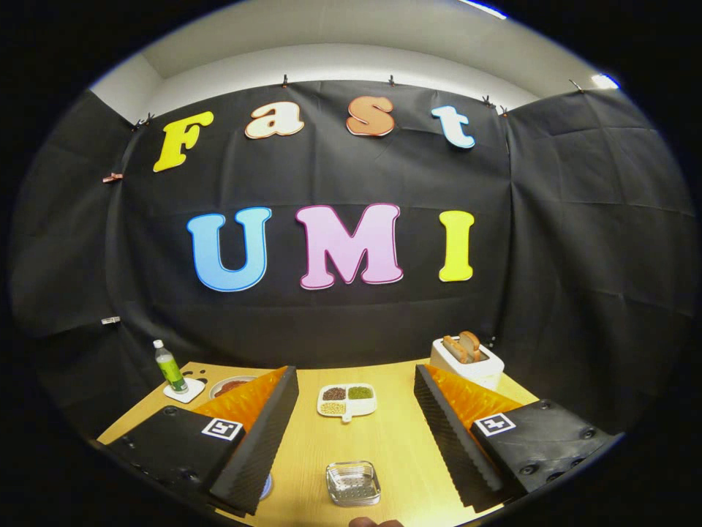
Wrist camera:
<question>How far does the table seen at [388, 439] lie from the point of view of this shot? A rough figure will do.</question>
<answer>14 inches.</answer>
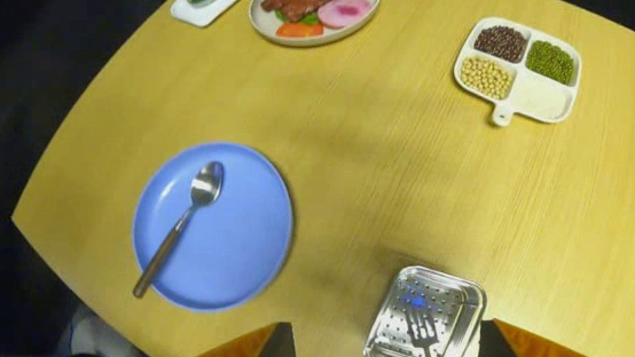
<question>How far does the blue plate seen at [243, 262] lie from the point of view of this shot? A rough figure will do.</question>
<answer>15 inches.</answer>
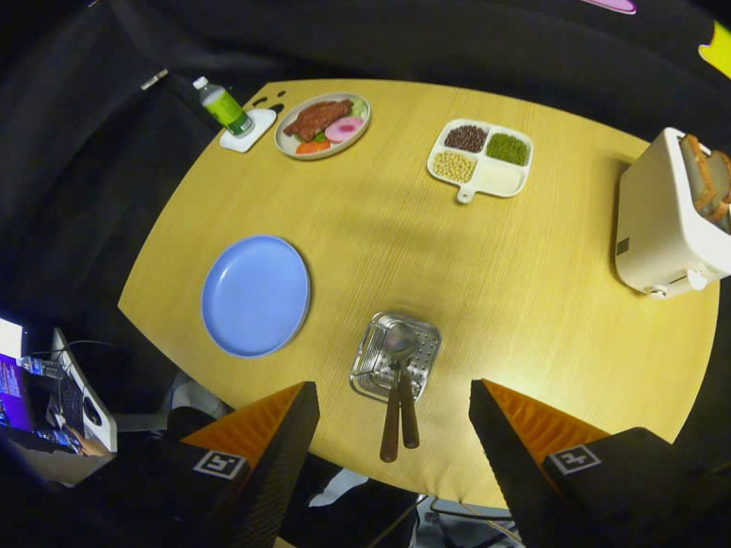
<question>How far does the spot at [339, 158] lie from the point of view of this shot? A rough figure will do.</question>
<answer>20 inches.</answer>
